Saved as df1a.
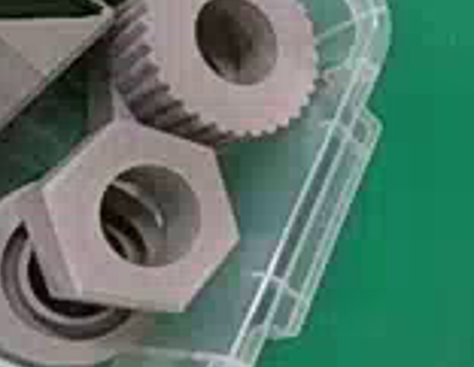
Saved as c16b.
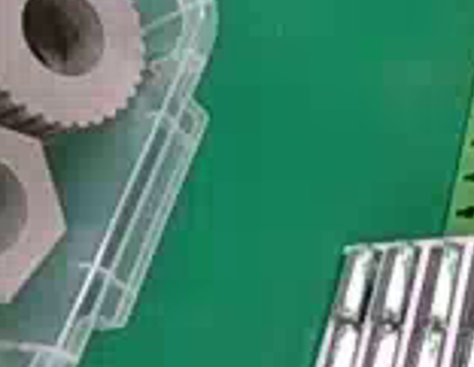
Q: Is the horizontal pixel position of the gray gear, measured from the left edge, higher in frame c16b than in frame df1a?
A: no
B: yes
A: A
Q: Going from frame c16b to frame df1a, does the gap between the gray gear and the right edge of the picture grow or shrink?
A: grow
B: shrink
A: B
